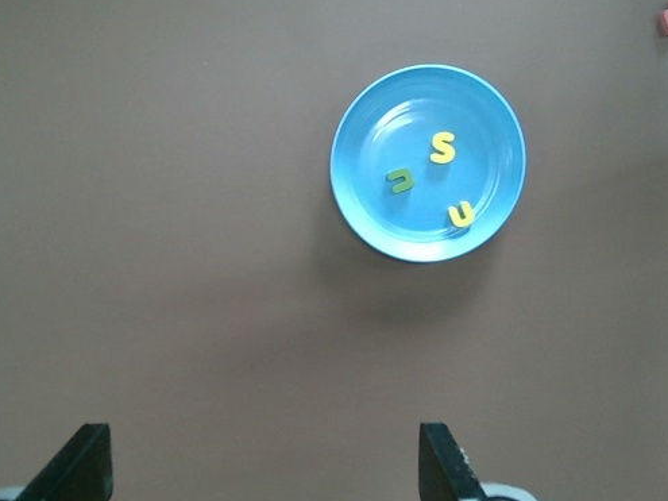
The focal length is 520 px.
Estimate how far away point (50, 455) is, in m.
0.60
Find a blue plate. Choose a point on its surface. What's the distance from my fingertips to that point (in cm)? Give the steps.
Where the fingertips would meet: pixel (266, 434), depth ≈ 16.4 cm
Blue plate: pixel (428, 115), depth ≈ 53.4 cm
Forward = object depth − fingertip depth = 53.4 − 16.4 = 37.0 cm
Right of the fingertips ≈ 14.2 cm
Down from the fingertips ≈ -18.6 cm
Total distance = √(forward² + right² + down²) = √(37.0² + 14.2² + (-18.6)²) = 43.8 cm
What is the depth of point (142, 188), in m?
0.55
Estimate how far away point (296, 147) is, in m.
0.55
